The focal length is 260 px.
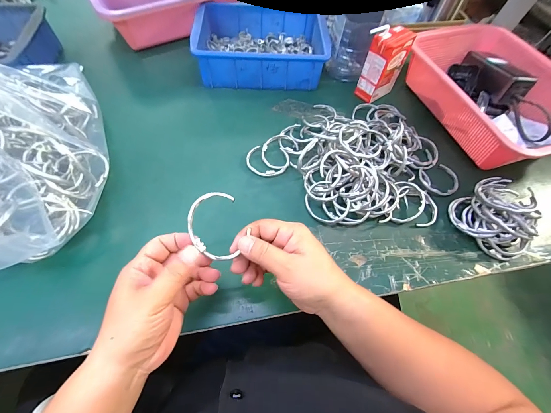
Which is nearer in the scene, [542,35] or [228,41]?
[228,41]

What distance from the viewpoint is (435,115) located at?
1.534 feet

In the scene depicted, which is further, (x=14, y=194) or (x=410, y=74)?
(x=410, y=74)

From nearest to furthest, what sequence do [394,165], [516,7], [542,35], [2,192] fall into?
[2,192]
[394,165]
[516,7]
[542,35]

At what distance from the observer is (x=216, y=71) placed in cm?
46.0

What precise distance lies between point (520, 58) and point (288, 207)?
515 millimetres

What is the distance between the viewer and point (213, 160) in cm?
40.5

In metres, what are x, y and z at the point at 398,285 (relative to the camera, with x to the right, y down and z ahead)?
(0.158, 0.102, 0.330)

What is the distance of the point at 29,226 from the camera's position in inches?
11.89

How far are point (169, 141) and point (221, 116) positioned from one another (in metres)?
0.10

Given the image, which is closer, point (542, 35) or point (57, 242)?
point (57, 242)

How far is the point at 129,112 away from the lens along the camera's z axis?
1.409 ft

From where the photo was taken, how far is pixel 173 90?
0.47 meters

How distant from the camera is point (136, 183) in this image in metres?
0.37

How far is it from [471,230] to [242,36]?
1.819ft

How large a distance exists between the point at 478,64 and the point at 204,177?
0.52 metres

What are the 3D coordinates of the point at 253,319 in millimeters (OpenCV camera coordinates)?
(-26, 134, 303)

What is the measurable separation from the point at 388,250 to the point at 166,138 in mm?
373

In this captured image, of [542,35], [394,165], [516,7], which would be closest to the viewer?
[394,165]

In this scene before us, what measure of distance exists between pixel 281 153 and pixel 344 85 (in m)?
0.22

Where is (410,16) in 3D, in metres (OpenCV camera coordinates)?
(0.296, -0.418, 0.562)

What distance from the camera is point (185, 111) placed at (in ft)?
1.47

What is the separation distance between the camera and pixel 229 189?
381 mm
